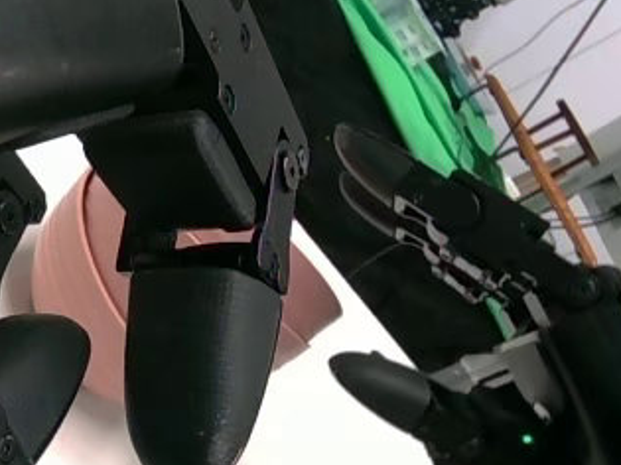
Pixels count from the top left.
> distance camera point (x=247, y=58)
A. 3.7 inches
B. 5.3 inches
B
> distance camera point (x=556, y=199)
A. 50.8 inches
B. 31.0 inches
A
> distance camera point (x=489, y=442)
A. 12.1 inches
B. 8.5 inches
A
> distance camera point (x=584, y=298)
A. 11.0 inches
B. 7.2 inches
A
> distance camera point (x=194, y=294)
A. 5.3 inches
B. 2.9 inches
A
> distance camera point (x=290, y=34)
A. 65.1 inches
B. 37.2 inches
B
